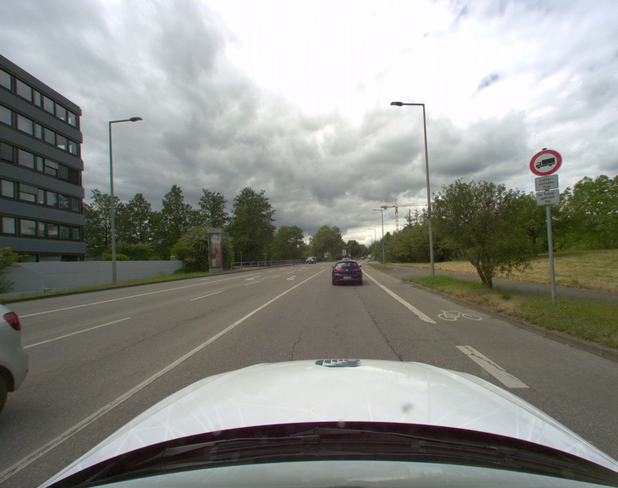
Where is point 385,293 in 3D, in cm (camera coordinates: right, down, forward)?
(330, 209, 1131)

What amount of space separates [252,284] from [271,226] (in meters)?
34.8

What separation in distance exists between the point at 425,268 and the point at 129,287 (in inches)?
992

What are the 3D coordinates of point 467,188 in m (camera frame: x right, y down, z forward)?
(4.66, -1.62, 7.72)

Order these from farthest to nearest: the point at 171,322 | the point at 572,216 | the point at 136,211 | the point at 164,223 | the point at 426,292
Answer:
1. the point at 136,211
2. the point at 164,223
3. the point at 572,216
4. the point at 426,292
5. the point at 171,322

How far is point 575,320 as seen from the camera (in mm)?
4619

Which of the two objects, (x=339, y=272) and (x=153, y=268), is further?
(x=153, y=268)

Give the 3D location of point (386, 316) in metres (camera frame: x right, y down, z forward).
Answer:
(2.04, 1.86, 6.91)

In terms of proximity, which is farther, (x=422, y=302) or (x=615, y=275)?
(x=615, y=275)

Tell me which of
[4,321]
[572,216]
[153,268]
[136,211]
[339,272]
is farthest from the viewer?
[136,211]

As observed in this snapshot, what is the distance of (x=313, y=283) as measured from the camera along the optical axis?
16832 mm

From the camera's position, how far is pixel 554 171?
578 centimetres

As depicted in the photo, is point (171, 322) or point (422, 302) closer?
point (171, 322)

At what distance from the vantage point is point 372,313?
7303 millimetres

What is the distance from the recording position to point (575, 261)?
566 inches

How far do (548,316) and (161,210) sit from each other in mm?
64405

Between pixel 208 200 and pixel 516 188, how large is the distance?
54.8 metres

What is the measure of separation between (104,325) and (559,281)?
51.1 feet

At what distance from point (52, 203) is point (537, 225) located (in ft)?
150

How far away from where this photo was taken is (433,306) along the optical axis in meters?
8.01

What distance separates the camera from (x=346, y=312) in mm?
7538

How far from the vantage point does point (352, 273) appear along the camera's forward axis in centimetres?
1466

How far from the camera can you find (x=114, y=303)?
10.8 m
